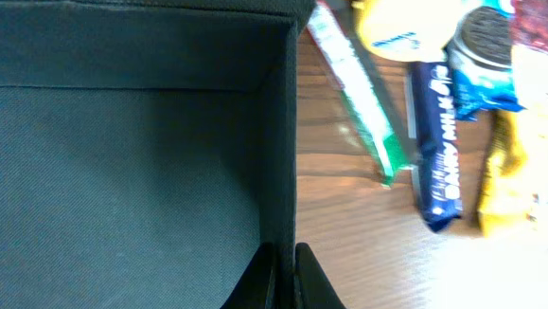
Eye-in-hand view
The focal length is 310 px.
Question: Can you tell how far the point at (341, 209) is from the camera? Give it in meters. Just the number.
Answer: 0.208

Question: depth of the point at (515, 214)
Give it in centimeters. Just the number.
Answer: 23.9

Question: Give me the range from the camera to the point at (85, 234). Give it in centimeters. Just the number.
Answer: 15.4

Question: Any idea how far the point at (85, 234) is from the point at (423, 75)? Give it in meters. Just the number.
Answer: 0.230

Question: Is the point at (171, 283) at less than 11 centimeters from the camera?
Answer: no

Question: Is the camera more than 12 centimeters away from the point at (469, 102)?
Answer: yes

